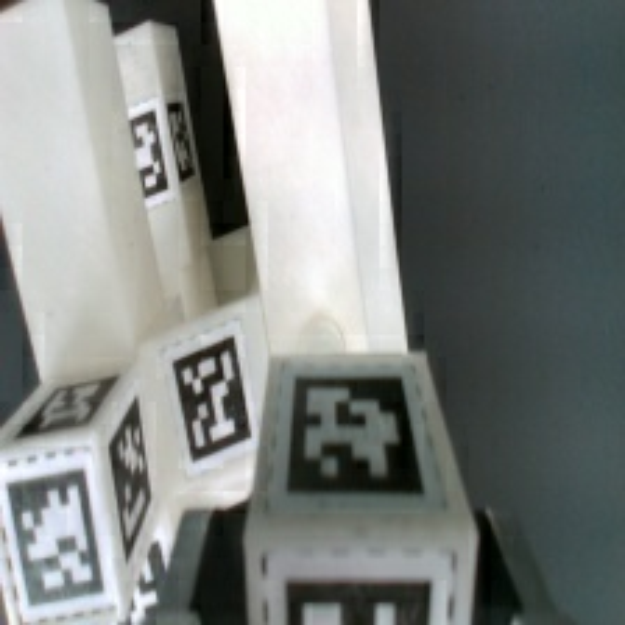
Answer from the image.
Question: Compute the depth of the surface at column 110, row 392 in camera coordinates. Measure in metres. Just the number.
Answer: 0.125

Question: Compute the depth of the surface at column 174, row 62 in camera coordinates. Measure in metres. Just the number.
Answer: 0.209

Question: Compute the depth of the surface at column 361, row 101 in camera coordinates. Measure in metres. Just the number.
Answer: 0.194

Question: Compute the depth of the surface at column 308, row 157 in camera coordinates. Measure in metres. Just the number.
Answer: 0.129

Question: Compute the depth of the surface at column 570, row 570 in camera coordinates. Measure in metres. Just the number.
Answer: 0.261

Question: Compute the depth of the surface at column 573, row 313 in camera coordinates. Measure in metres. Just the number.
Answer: 0.241

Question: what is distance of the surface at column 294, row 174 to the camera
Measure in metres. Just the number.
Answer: 0.130

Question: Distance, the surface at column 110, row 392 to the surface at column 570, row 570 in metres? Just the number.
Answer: 0.260

